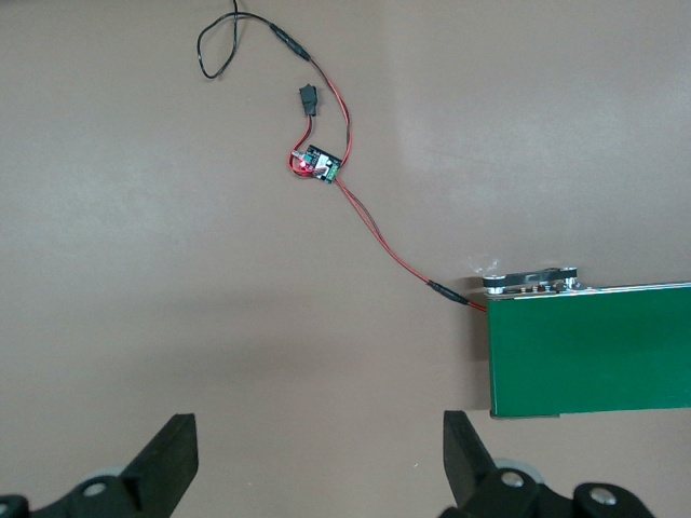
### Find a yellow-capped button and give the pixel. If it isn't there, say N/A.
N/A

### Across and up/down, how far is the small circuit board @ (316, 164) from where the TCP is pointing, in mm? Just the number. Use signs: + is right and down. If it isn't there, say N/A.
[-33, -159]

